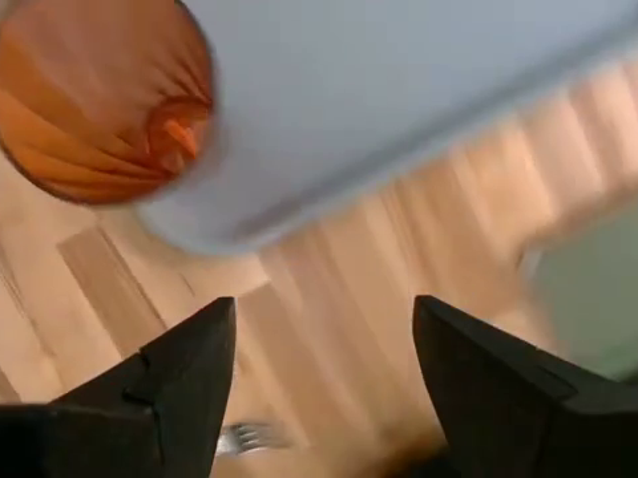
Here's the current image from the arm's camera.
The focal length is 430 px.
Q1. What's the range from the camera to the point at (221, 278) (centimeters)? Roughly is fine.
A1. It's about 32 centimeters away.

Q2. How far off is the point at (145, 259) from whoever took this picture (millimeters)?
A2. Approximately 316 millimeters.

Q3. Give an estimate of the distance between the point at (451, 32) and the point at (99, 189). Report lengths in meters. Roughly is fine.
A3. Somewhere around 0.28 meters.

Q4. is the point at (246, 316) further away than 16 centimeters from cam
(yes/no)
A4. Yes

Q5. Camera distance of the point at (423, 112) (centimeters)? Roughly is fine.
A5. It's about 32 centimeters away.

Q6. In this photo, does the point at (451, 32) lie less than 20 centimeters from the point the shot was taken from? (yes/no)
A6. No

